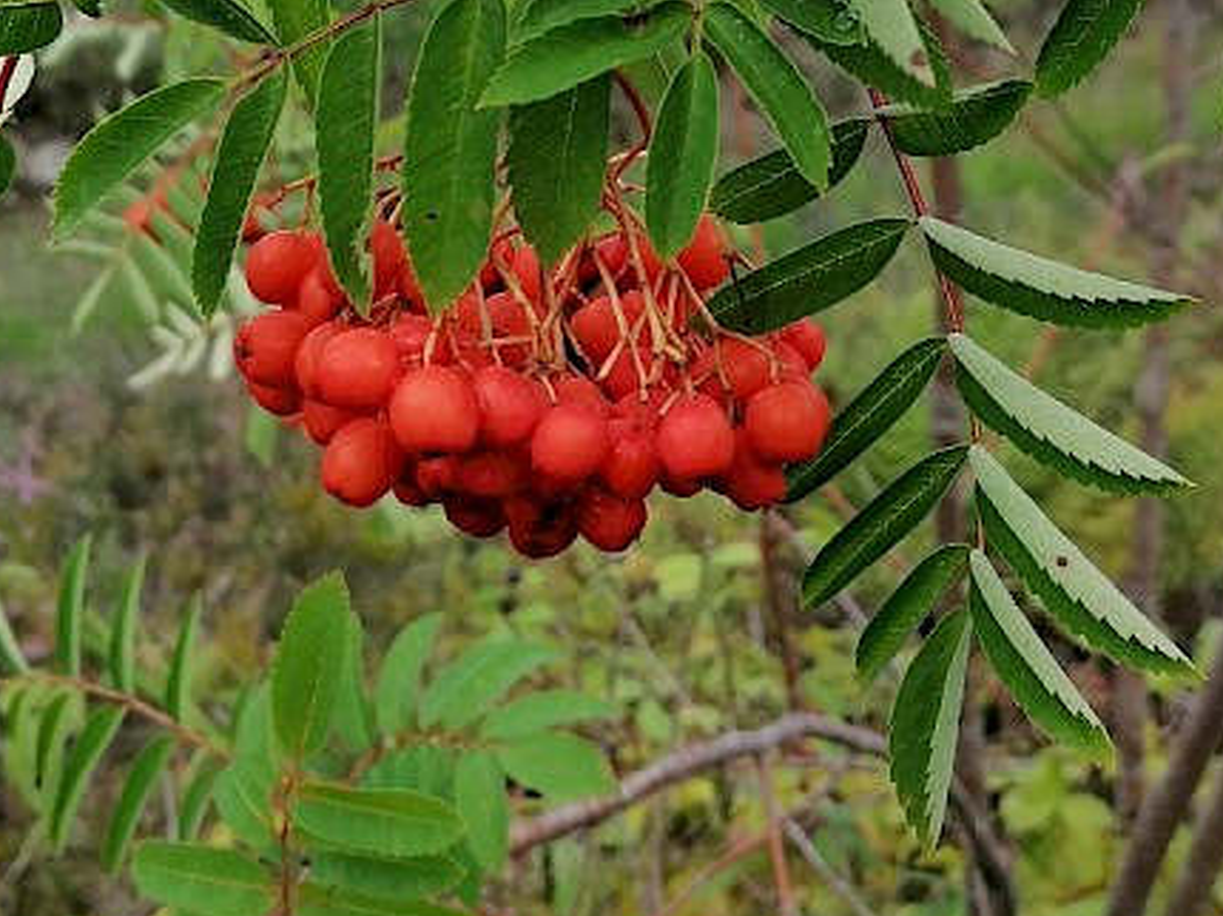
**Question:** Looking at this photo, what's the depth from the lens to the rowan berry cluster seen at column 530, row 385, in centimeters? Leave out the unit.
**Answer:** 35.0

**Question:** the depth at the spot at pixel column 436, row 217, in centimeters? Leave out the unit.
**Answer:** 31.8

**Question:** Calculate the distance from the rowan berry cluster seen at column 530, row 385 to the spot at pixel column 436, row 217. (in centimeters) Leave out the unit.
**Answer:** 4.2

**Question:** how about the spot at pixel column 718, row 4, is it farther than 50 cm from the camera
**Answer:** No.

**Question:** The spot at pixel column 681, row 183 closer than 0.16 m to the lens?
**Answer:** No.

